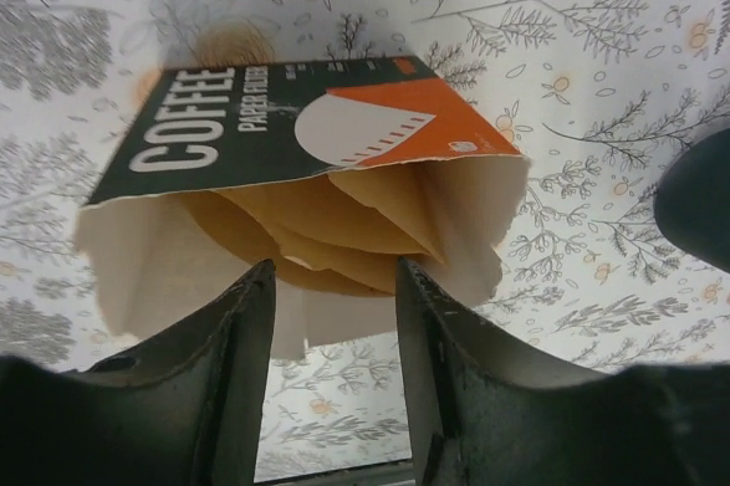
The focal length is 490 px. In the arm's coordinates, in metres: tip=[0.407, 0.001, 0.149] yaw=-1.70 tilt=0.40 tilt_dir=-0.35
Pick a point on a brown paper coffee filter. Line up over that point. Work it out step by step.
Brown paper coffee filter: pixel (392, 188)
Going straight down, the gripper lands at: (326, 220)
Gap right in the picture ≈ 0.024 m
Gap up in the picture ≈ 0.012 m
Picture right, in the arm's axes = (cos(yaw), sin(yaw)) = (cos(-1.70), sin(-1.70)) = (-0.129, -0.992)
Picture up, in the arm's axes = (-sin(yaw), cos(yaw)) = (0.992, -0.129)
Move = gap right × picture right + gap up × picture up = 0.024 × (-0.129, -0.992) + 0.012 × (0.992, -0.129) = (0.009, -0.025) m
New position = tip + move = (0.407, 0.001) + (0.009, -0.025) = (0.416, -0.024) m
Length of the move = √(0.009² + (-0.025)²) = 0.027 m
Lined up to begin with (within 0.02 m)? 0.027 ≥ 0.02, so no
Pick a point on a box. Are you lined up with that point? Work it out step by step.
Box: pixel (221, 128)
Going straight down, the gripper lands at: (326, 220)
Gap right in the picture ≈ -0.036 m
Gap up in the picture ≈ 0.031 m
Picture right, in the arm's axes = (cos(yaw), sin(yaw)) = (cos(-1.70), sin(-1.70)) = (-0.129, -0.992)
Picture up, in the arm's axes = (-sin(yaw), cos(yaw)) = (0.992, -0.129)
Move = gap right × picture right + gap up × picture up = -0.036 × (-0.129, -0.992) + 0.031 × (0.992, -0.129) = (0.035, 0.032) m
New position = tip + move = (0.407, 0.001) + (0.035, 0.032) = (0.442, 0.033) m
Length of the move = √(0.035² + 0.032²) = 0.047 m
Lined up (within 0.02 m)? 0.047 ≥ 0.02, so no
